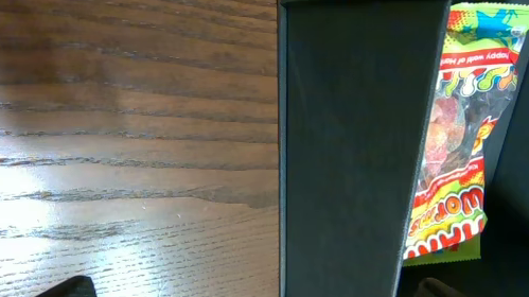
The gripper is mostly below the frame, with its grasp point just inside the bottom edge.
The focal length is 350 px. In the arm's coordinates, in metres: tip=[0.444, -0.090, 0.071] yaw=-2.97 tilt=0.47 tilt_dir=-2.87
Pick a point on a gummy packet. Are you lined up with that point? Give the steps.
Gummy packet: at (488, 25)
Where the gripper would land: (173, 183)
Gap right in the picture ~ 0.166 m
Gap up in the picture ~ 0.070 m
Picture right, in the arm's axes = (cos(yaw), sin(yaw)) = (cos(-2.97), sin(-2.97)) = (-0.985, -0.171)
Picture up, in the arm's axes = (-sin(yaw), cos(yaw)) = (0.171, -0.985)
Move = gap right * picture right + gap up * picture up = 0.166 * (-0.985, -0.171) + 0.070 * (0.171, -0.985) = (-0.152, -0.097) m
New position = tip + move = (0.444, -0.090) + (-0.152, -0.097) = (0.292, -0.187) m
Distance to move = sqrt((-0.152)**2 + (-0.097)**2) = 0.180 m
Lined up (within 0.02 m)? 0.180 >= 0.02, so no
